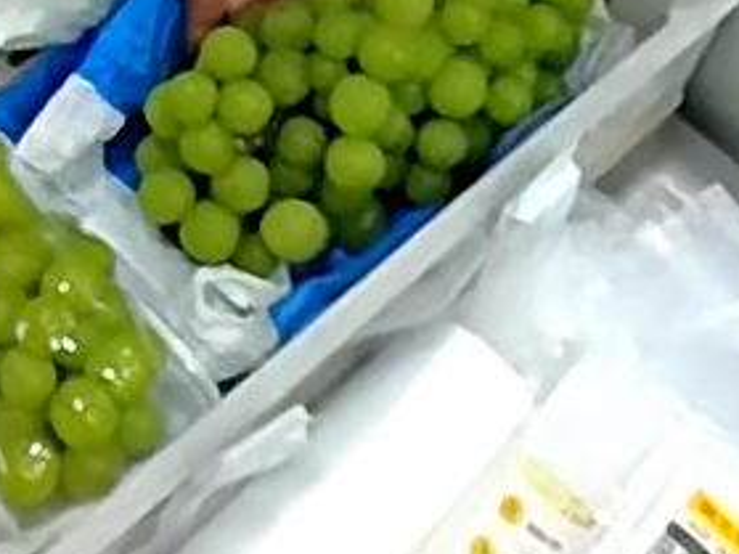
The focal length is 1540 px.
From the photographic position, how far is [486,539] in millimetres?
648

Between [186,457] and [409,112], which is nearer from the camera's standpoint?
[186,457]

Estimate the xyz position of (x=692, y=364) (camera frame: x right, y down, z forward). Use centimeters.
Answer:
(14.6, 3.9, 72.5)

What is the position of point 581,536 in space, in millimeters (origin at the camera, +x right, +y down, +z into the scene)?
(85, 106, 647)

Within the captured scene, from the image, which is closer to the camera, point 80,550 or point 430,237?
point 80,550

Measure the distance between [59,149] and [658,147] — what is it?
1.071ft

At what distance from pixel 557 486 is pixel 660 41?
20.6 centimetres

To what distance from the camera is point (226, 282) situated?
67.8cm

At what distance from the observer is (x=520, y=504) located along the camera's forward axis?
652mm

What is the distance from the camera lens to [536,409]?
675 millimetres

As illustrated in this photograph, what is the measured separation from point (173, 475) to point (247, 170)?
0.484ft

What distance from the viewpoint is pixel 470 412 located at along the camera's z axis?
0.662 metres

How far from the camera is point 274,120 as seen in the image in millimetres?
678

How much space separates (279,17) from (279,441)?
0.204m

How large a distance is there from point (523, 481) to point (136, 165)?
224 millimetres

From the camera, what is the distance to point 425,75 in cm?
65.9

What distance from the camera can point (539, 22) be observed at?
685 mm

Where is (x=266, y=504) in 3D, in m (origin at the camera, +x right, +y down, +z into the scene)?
(-0.043, 0.093, 0.634)

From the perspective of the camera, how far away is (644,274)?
73.5 cm

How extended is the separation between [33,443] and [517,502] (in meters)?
0.202
